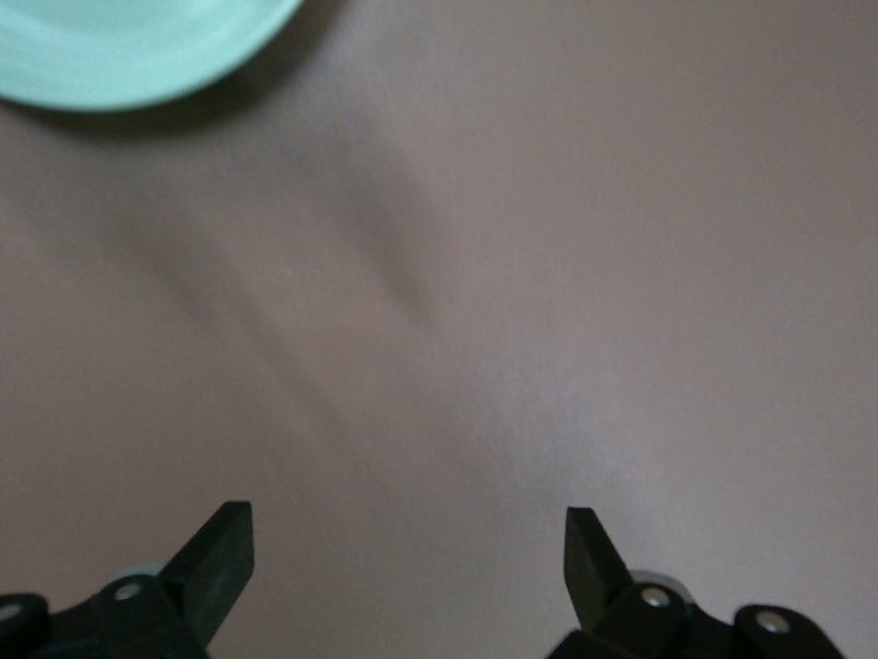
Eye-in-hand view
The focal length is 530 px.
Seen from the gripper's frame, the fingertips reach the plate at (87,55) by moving 12 centimeters to the left, 16 centimeters up and 4 centimeters forward.
